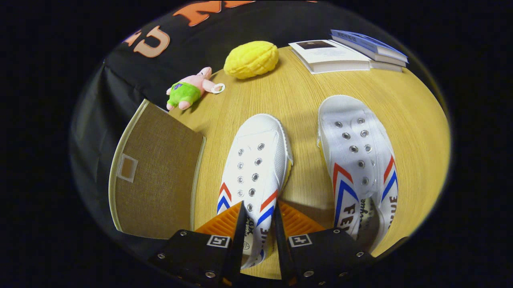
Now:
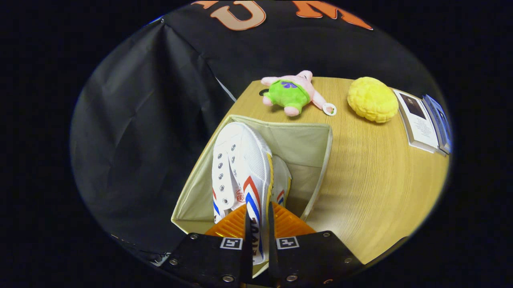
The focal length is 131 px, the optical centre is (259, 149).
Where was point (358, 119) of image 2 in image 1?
[244, 81]
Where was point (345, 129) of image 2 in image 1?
[229, 96]
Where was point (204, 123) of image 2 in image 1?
hidden
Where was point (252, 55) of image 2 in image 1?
[170, 73]
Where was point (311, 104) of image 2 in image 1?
[205, 92]
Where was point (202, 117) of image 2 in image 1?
hidden
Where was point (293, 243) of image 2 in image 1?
on the gripper
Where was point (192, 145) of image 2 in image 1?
hidden
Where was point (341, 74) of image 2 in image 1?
hidden
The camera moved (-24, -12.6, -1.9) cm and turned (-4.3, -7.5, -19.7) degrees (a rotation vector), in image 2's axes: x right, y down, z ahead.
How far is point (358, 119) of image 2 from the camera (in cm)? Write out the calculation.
In image 1: (244, 81)
Lens distortion: too large to triangulate
Depth by eye ≈ 33.1 cm
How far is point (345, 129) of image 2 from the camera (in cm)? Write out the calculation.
In image 1: (229, 96)
Lens distortion: too large to triangulate
Depth by eye ≈ 33.7 cm
